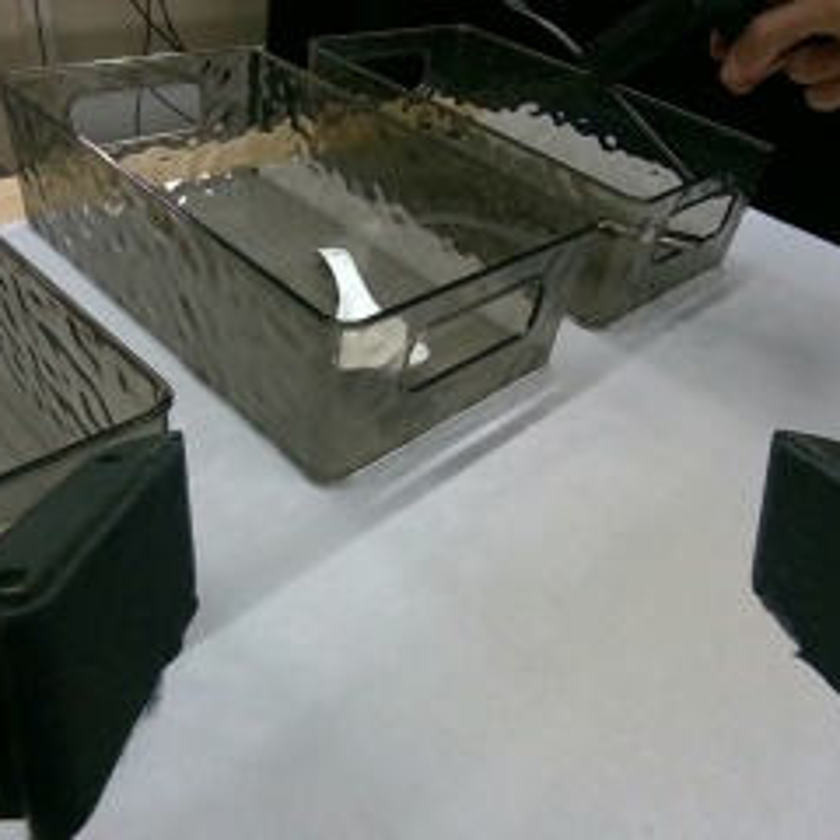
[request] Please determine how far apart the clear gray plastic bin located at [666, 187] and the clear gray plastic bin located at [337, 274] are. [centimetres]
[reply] 25.1 cm.
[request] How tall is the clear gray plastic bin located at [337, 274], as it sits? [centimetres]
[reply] 7.8 cm.
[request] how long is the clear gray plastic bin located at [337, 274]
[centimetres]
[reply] 27.1 cm.
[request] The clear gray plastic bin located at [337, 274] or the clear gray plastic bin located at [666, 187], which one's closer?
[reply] The clear gray plastic bin located at [337, 274].
